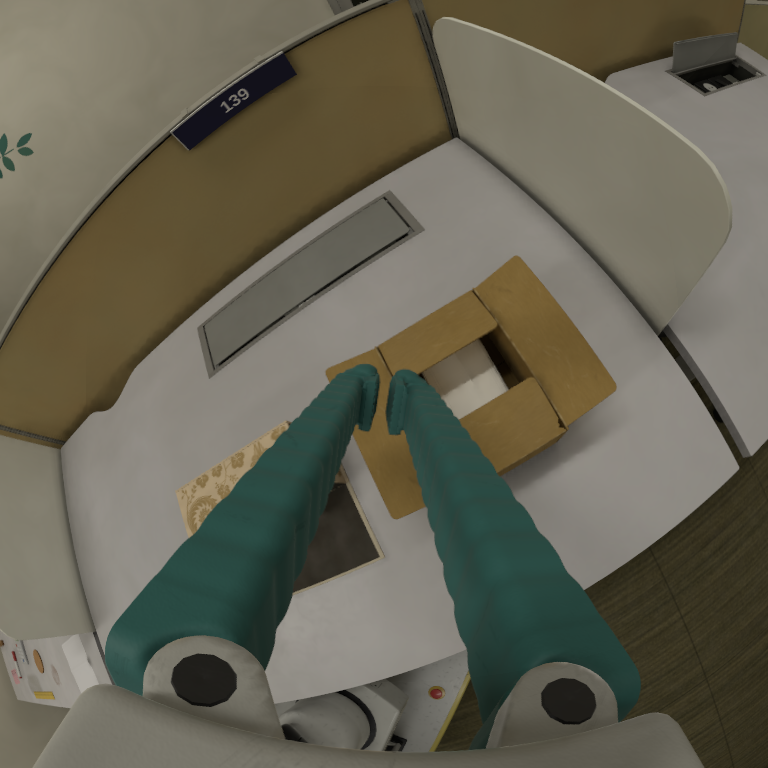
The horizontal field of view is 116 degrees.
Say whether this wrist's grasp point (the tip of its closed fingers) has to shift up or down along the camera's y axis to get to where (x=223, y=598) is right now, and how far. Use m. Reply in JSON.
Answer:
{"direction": "down", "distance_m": 0.028}

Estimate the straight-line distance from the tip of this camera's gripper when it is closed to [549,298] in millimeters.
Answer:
237

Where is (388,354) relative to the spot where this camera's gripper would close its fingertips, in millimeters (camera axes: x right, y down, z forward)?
(6, -47, 163)

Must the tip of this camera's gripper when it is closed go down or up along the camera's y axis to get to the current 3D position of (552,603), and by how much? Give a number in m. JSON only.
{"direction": "down", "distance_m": 0.036}

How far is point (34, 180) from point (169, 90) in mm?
877

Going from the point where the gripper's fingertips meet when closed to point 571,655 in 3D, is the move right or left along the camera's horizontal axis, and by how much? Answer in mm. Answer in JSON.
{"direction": "right", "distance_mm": 35}

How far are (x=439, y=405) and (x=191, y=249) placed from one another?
26.78 inches

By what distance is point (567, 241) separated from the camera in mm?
546

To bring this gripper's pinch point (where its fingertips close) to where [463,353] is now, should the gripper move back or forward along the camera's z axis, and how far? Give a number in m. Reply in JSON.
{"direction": "forward", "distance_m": 0.196}

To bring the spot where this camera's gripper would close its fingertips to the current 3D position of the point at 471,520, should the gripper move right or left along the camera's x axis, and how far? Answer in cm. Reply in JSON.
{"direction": "right", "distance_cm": 2.6}

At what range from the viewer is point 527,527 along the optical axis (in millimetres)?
100

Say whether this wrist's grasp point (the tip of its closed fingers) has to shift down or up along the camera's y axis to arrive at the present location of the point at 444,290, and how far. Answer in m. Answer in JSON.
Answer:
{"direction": "up", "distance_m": 0.161}

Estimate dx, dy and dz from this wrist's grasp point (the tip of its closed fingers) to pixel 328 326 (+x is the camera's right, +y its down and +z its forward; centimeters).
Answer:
(-9.5, -11.0, 34.3)

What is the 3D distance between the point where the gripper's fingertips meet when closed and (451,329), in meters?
0.178

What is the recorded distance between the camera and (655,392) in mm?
443

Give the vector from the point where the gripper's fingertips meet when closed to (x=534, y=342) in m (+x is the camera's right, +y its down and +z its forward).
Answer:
(0.171, -0.058, 0.102)

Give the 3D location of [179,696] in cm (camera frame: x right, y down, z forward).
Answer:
(-2.6, 4.0, 3.2)

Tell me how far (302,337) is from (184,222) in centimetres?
33.4

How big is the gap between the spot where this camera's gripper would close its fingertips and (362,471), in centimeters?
27.9

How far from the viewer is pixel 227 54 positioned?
49.59 inches
